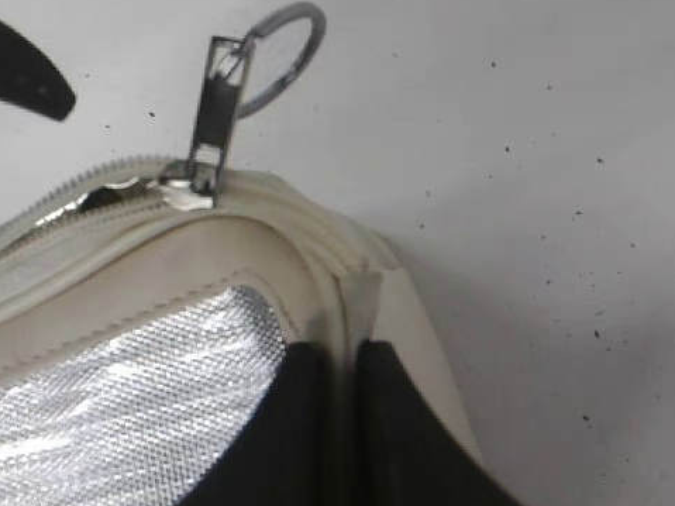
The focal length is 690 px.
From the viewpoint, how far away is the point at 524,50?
0.22m

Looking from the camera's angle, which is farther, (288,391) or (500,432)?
(500,432)

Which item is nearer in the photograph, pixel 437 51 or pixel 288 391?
pixel 288 391

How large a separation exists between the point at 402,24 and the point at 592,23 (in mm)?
59

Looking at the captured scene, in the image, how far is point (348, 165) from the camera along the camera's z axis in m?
0.23

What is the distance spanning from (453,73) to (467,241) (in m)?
0.05

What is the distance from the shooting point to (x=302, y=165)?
23.4 centimetres

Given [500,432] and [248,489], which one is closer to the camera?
[248,489]

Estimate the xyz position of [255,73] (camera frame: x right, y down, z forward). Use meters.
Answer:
(-0.028, -0.062, 0.240)

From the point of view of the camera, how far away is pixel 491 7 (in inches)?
8.66

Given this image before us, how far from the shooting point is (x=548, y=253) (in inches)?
8.35

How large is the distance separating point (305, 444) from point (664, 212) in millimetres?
159

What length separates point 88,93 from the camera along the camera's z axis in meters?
0.26

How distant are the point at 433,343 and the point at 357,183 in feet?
0.19

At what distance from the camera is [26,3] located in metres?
0.27

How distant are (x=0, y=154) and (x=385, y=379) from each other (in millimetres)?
221

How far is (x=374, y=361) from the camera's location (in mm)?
108

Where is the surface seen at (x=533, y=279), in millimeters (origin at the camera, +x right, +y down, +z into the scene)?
(61, 8, 213)

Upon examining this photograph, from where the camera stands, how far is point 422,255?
0.22m

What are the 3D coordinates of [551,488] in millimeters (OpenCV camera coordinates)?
(65, 71, 210)

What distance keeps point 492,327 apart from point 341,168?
0.07 metres
